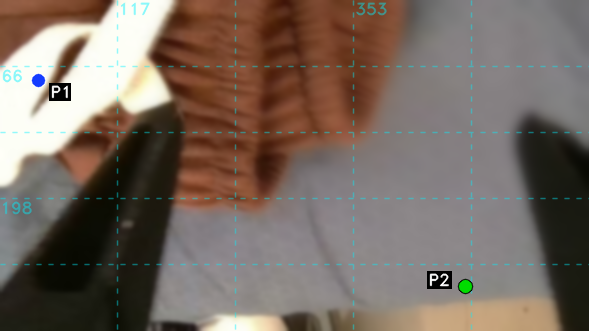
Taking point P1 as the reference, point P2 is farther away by 0.116 m.
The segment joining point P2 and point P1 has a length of 0.183 m.
